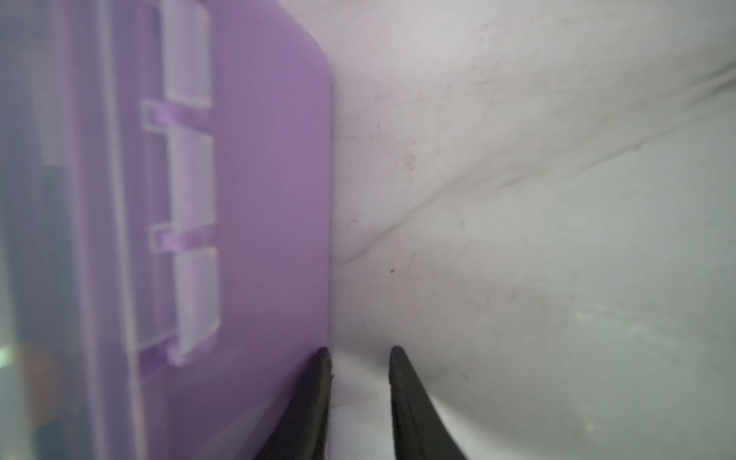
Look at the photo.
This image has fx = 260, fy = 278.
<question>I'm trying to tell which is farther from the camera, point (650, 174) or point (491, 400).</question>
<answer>point (491, 400)</answer>
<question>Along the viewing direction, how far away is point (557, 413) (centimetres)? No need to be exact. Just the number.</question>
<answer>8</answer>
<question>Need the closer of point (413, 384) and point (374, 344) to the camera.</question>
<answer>point (413, 384)</answer>
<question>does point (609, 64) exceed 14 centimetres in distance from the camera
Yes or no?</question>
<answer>no</answer>
